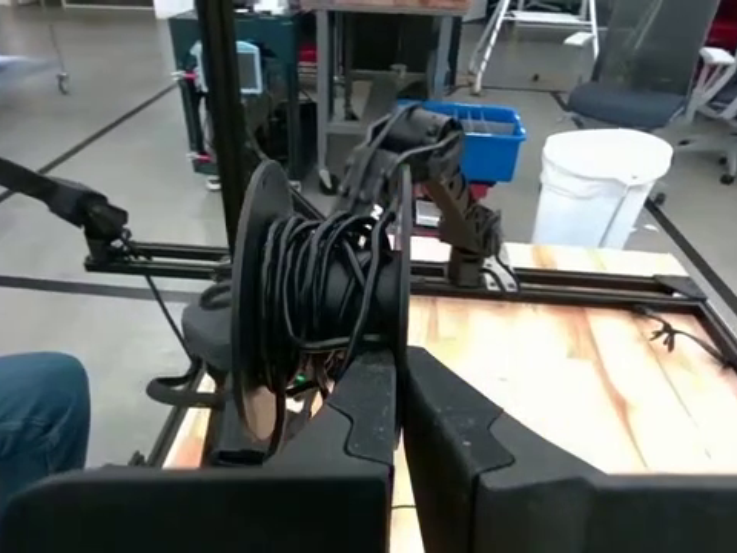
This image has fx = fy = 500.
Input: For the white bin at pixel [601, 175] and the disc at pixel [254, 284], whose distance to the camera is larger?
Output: white bin
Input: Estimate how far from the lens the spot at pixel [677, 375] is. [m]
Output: 0.683
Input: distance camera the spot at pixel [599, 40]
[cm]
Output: 287.4
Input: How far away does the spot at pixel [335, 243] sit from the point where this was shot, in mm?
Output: 129
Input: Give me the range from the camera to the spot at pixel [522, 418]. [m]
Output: 0.614
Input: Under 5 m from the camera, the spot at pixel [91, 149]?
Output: Yep.
